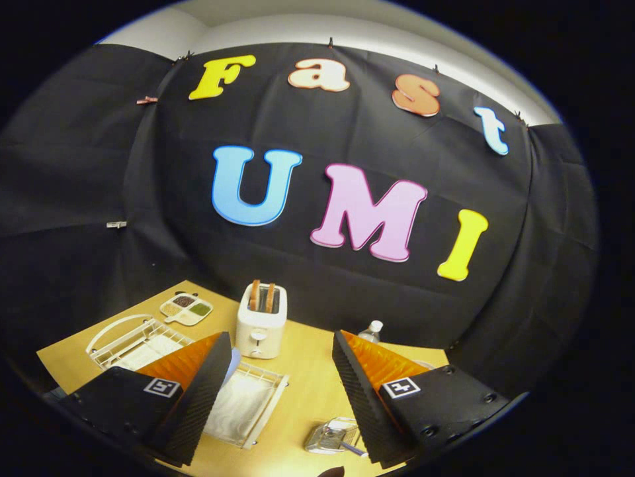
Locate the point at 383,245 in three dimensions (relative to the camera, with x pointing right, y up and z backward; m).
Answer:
(0.220, -0.025, -0.700)

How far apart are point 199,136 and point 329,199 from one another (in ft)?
1.98

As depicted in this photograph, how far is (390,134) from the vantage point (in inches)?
24.84

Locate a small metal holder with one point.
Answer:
(332, 437)

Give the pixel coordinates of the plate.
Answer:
(233, 363)

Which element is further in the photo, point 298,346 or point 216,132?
point 216,132

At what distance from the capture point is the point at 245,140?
2.236ft

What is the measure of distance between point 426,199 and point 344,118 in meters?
0.41

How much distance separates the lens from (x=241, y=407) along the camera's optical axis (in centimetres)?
29.1

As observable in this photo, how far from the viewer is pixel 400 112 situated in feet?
2.00

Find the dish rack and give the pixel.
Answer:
(256,414)

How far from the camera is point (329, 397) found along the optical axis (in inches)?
14.94

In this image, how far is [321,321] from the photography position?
77.6cm

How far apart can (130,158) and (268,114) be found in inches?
26.88

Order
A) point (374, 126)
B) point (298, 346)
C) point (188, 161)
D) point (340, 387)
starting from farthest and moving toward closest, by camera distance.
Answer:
point (188, 161) > point (374, 126) > point (298, 346) > point (340, 387)

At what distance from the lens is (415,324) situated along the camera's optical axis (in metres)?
0.74

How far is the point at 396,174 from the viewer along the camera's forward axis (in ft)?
2.15

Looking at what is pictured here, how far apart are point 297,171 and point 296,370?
0.69 m

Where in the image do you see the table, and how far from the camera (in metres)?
(309, 391), 0.395 metres

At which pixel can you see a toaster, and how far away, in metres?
(260, 321), 0.451 metres

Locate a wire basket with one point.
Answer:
(137, 341)

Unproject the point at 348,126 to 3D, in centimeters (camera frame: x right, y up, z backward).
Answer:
(11.9, 43.2, -64.2)

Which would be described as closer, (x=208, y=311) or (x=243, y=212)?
(x=208, y=311)
